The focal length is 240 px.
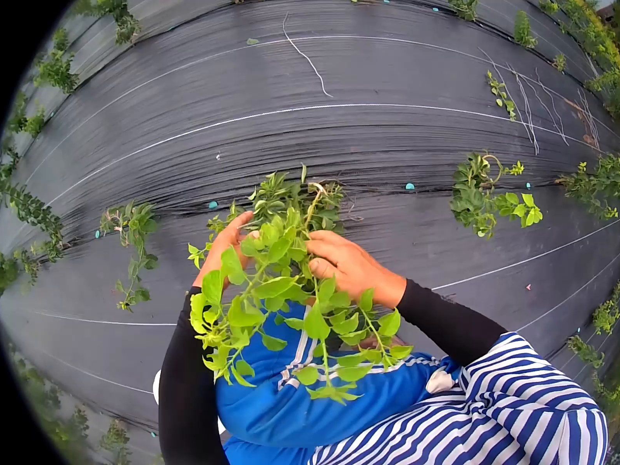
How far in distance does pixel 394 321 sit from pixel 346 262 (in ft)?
0.334

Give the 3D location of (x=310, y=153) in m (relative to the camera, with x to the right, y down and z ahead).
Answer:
(-0.002, -0.220, 0.645)

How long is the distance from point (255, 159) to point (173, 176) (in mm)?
291

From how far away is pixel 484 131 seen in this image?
0.634 meters

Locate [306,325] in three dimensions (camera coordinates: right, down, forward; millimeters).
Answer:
(-5, 85, 205)

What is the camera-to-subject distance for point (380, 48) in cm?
65.1

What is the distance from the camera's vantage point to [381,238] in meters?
0.675

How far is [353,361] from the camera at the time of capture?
0.203 meters

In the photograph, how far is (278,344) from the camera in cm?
24.5

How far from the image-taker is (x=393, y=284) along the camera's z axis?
299 mm

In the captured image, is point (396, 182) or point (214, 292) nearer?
point (214, 292)

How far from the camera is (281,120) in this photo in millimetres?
642

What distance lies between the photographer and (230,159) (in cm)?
64.5

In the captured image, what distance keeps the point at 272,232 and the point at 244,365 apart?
14.9 centimetres

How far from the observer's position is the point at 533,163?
0.617 meters

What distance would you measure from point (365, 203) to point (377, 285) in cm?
41.2

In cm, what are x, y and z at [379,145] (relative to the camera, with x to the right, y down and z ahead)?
(20.0, -26.2, 65.2)

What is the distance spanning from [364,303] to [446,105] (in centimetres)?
78.1

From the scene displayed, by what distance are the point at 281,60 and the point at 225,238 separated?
2.110 feet
